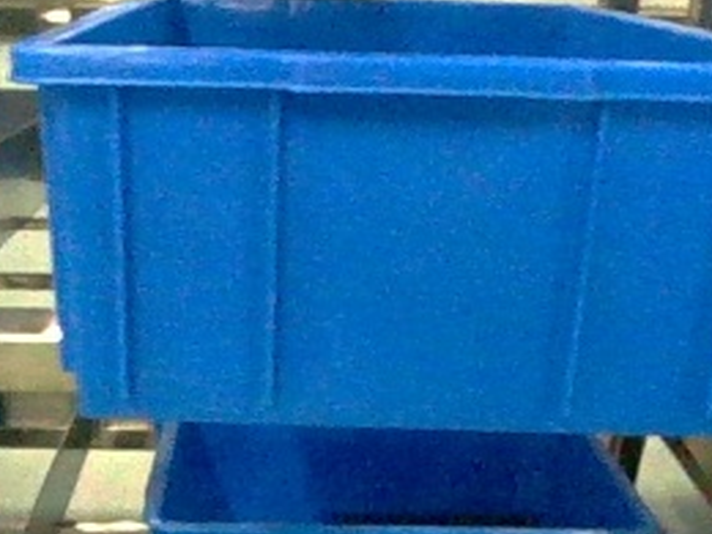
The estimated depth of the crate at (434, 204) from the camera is 19 in.
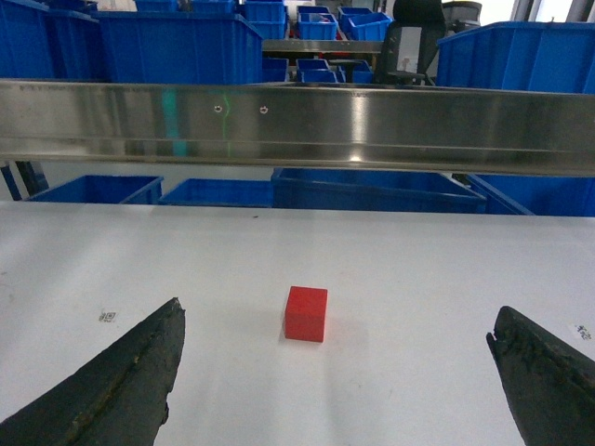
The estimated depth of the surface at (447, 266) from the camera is 18 in.
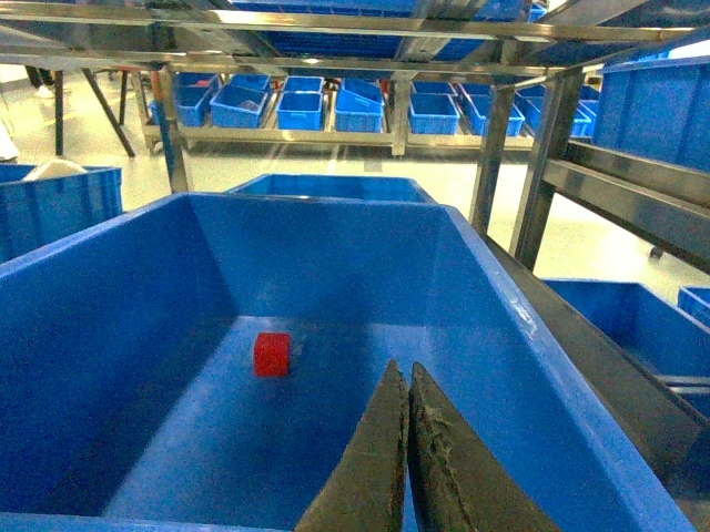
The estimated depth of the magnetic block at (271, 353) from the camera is 19 in.
